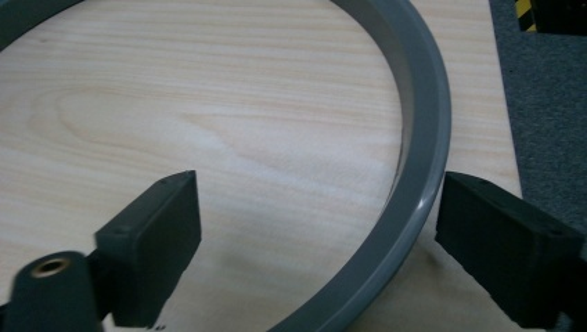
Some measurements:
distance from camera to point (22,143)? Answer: 0.140 m or so.
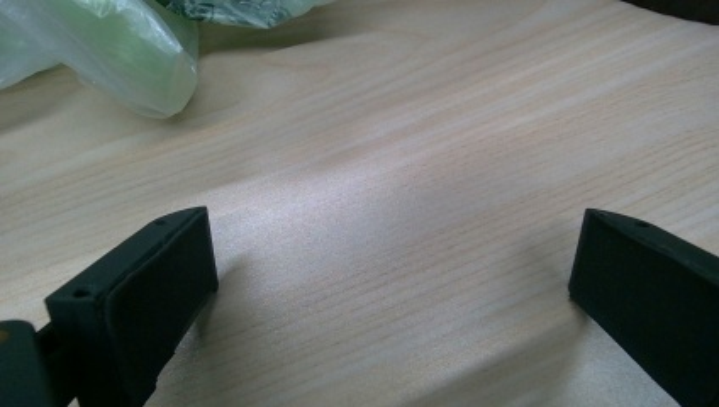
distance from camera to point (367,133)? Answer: 0.119 m or so.
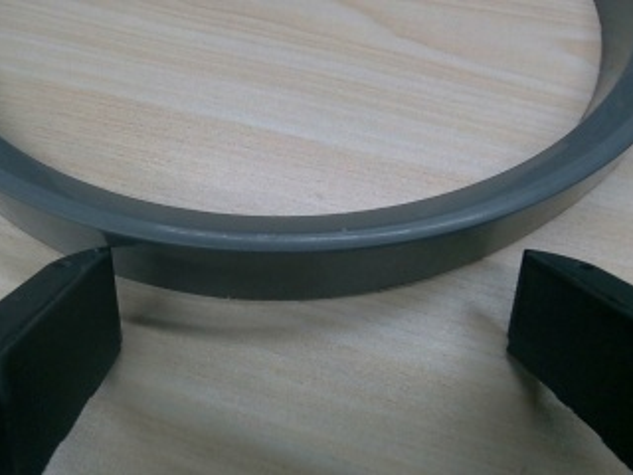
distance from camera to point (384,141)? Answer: 0.128 m or so.
